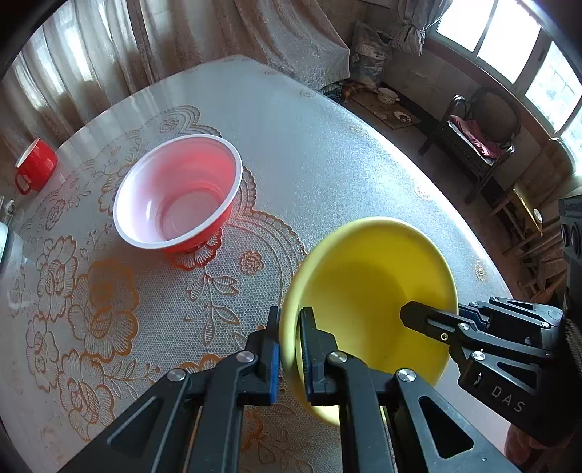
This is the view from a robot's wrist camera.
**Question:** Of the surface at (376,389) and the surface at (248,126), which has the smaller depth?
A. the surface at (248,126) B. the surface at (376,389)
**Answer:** B. the surface at (376,389)

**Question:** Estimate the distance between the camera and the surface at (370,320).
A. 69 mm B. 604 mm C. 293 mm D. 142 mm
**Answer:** D. 142 mm

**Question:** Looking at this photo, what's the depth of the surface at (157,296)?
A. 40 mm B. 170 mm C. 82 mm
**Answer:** B. 170 mm

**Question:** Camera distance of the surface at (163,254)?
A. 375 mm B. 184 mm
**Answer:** B. 184 mm

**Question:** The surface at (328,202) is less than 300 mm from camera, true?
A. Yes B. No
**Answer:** A. Yes

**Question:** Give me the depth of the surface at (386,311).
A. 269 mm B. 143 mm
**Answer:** B. 143 mm

